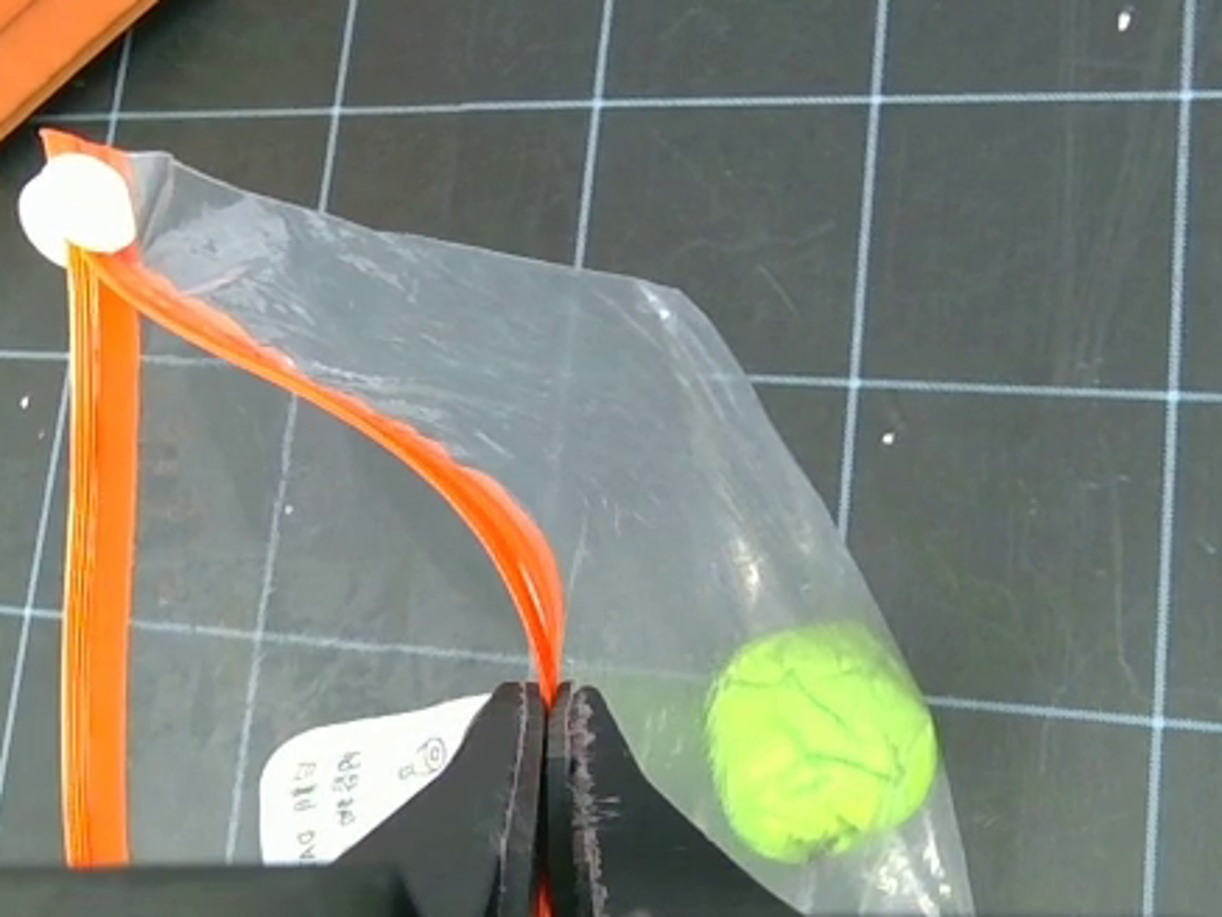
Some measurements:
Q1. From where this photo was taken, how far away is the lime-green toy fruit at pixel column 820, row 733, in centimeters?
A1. I'd estimate 36.2 cm.

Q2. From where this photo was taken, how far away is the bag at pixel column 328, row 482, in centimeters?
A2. I'd estimate 43.1 cm.

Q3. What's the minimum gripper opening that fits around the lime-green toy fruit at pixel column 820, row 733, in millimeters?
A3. About 73 mm across.

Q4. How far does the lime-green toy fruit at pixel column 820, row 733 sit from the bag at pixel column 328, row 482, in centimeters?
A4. Around 21.0 cm, point to point.

